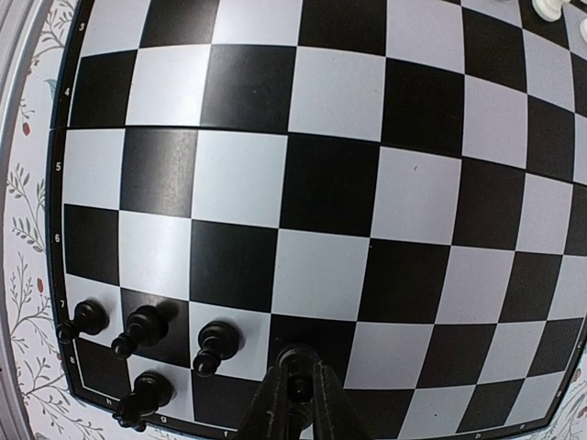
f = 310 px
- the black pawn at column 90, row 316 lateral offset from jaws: left 87 millimeters
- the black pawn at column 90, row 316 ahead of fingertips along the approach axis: 18 millimeters
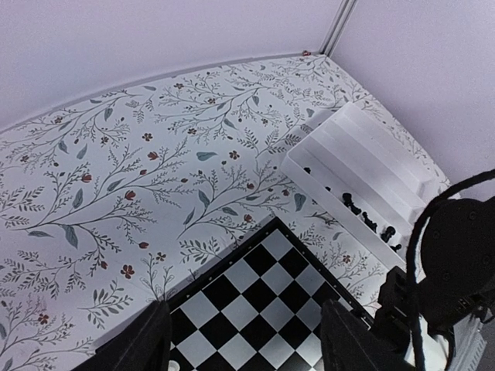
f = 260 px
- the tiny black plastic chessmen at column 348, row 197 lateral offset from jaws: right 166 millimeters
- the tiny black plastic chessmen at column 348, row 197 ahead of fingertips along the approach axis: 294 millimeters
